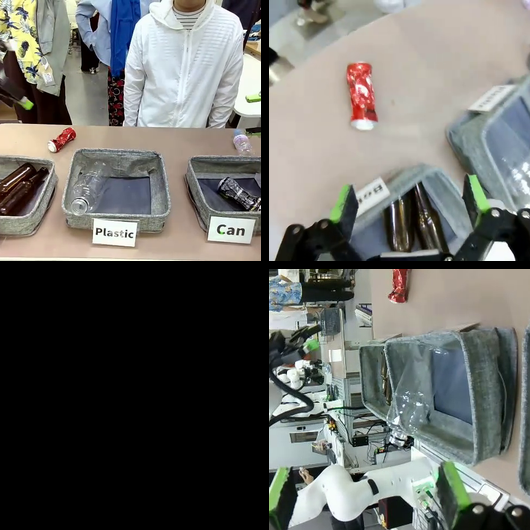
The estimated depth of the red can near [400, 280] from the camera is 26.8 inches.
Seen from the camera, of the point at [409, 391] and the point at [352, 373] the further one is the point at [352, 373].
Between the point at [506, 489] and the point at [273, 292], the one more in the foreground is the point at [506, 489].
